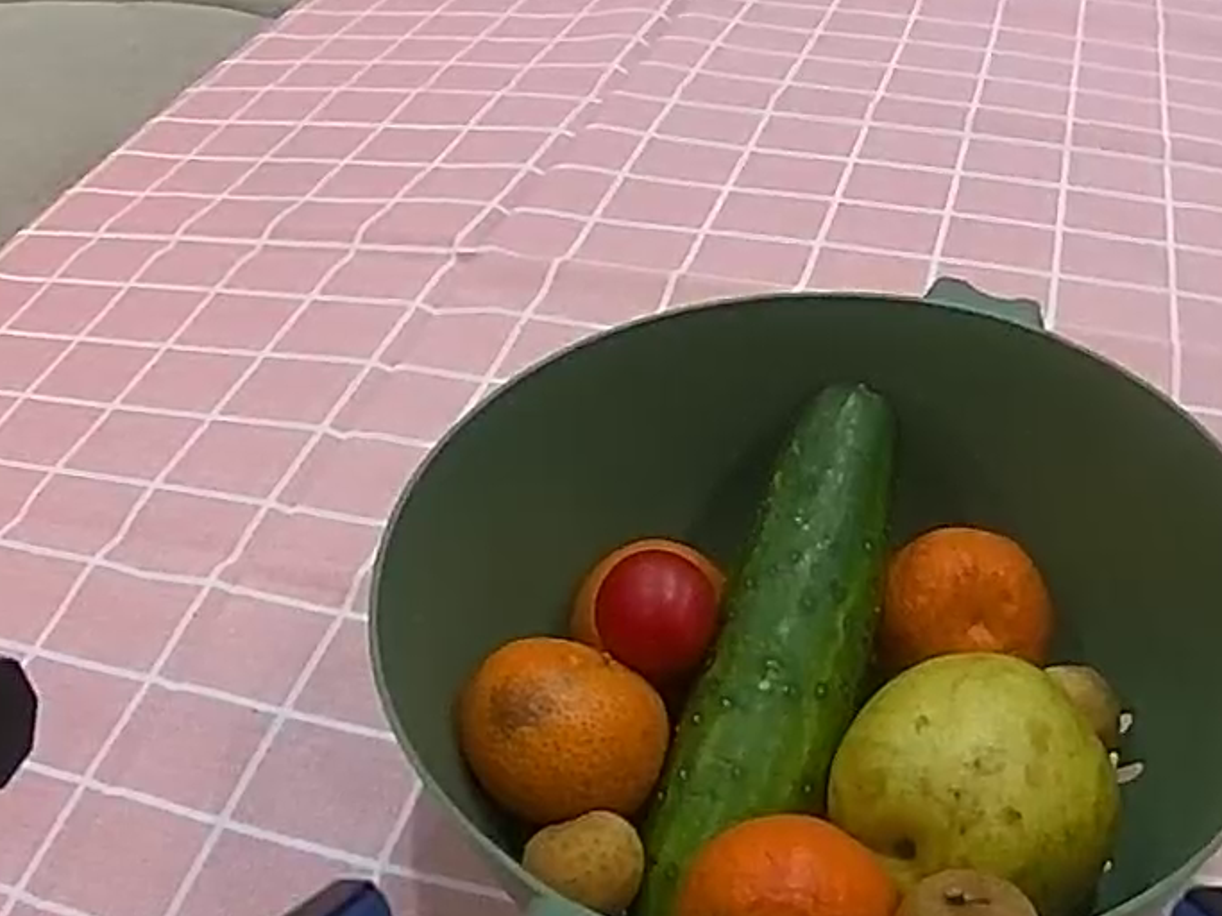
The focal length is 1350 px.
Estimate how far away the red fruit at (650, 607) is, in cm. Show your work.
Actual size ~ 2.9 cm
Endpoints: (606, 577), (708, 646)
Size in pixels = sqrt((708 - 606)**2 + (646 - 577)**2) = 123 px
Distance from the camera = focal length * actual size / size in pixels = 1350 * 2.9 / 123 = 31.8 cm
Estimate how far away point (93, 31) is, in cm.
76.0
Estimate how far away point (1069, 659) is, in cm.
34.8
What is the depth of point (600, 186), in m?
0.55
